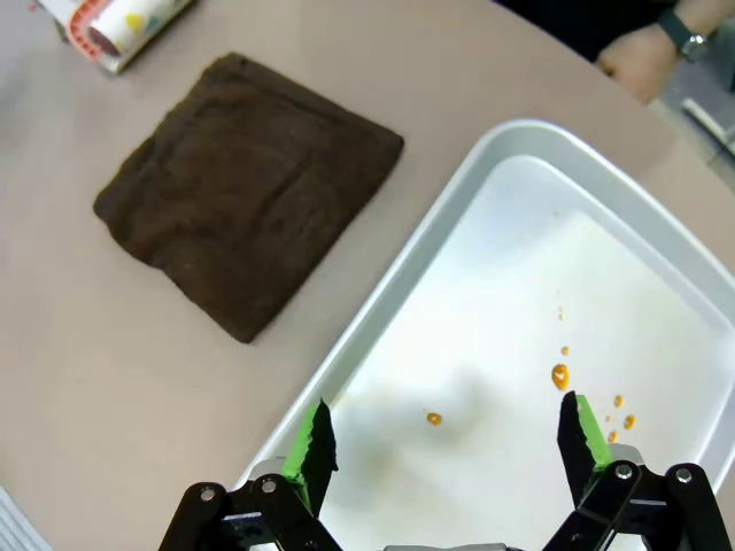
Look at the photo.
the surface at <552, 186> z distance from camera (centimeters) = 25.9
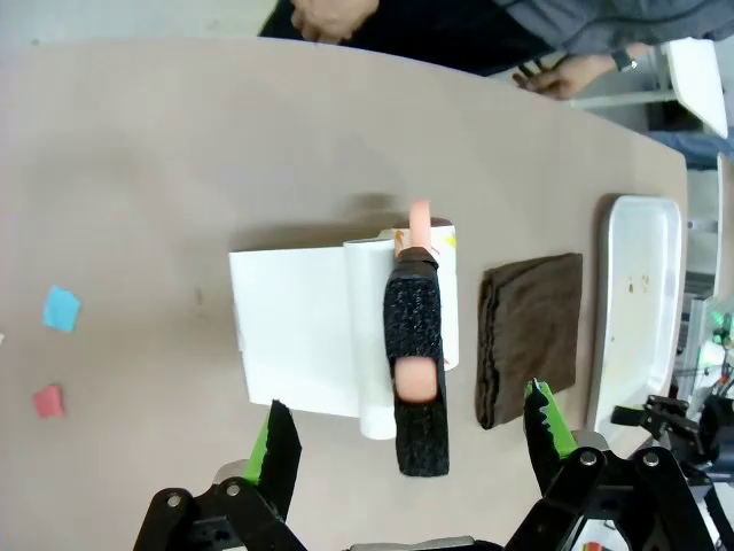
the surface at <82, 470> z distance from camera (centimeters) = 21.3
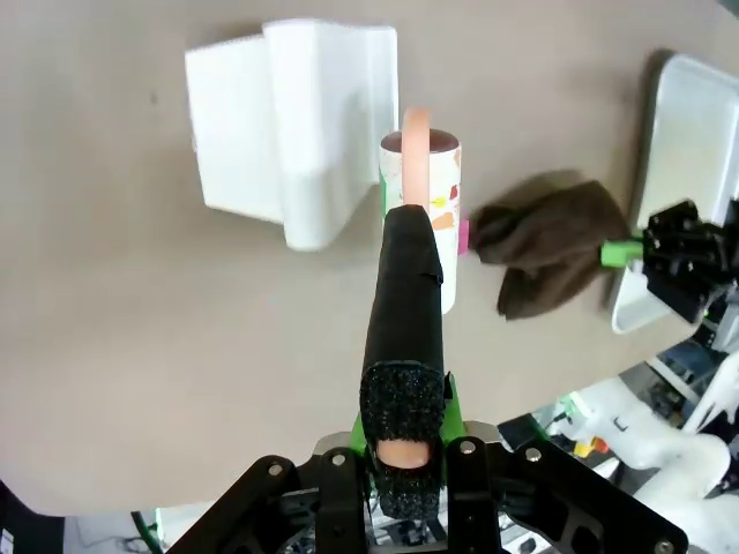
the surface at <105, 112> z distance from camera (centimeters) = 20.8
